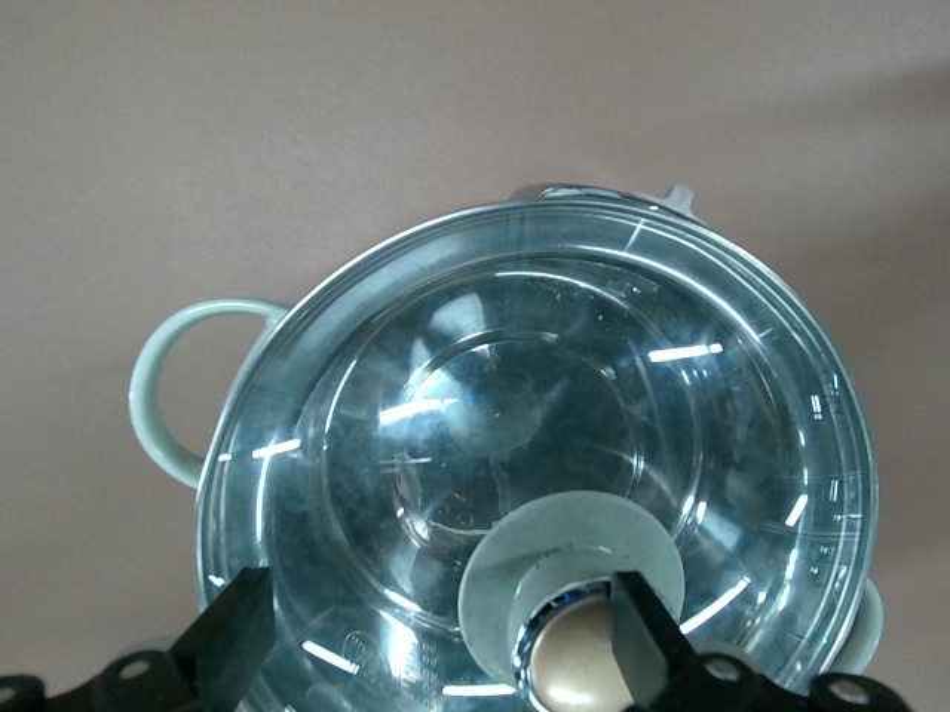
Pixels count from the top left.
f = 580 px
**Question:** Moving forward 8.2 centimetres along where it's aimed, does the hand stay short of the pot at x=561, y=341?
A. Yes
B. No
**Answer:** A.

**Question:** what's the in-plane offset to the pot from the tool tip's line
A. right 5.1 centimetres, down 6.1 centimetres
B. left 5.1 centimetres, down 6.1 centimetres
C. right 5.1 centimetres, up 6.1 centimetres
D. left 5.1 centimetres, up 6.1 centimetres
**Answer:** C.

